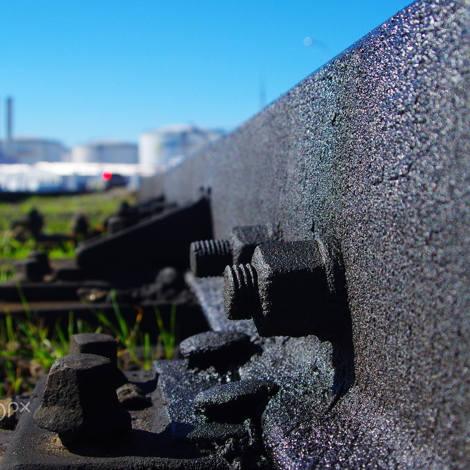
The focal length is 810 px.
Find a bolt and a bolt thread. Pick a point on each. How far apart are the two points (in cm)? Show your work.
Bolt: at (288, 289), depth ≈ 35.3 cm
Bolt thread: at (240, 292), depth ≈ 35.8 cm
Gap across the image ≈ 2.1 cm
Depth gap = 35.8 - 35.3 = 0.5 cm
Distance = √(gap across the image² + depth gap²) = √(2.1² + 0.5²) = 2.2 cm
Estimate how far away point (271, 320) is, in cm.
35.4
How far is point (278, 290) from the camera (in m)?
0.352
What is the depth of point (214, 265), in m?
0.458
